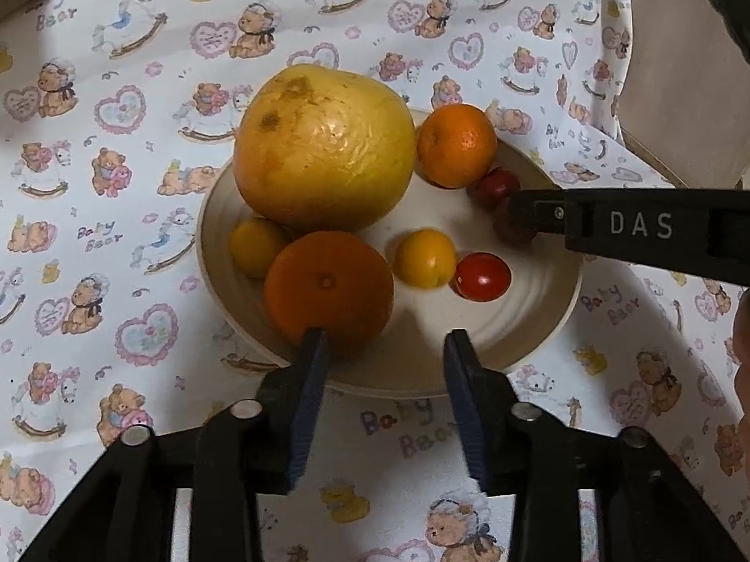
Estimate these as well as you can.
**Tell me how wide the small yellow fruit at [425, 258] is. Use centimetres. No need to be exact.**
3 cm

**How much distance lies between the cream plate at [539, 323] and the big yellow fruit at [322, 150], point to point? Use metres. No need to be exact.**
0.12 m

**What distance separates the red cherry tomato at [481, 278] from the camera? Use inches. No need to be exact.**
7 in

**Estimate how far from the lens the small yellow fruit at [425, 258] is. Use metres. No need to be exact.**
0.17 m

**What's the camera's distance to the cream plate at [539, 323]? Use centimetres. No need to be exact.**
15 cm

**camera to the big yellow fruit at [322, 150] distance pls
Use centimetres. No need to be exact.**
14 cm

